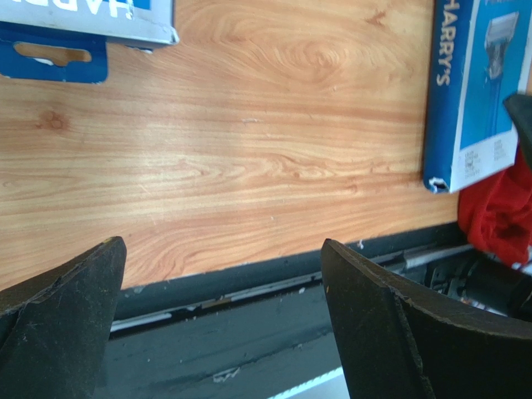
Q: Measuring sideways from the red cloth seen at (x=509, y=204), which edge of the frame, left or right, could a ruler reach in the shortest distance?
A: right
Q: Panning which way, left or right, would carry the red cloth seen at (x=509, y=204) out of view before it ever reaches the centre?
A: left
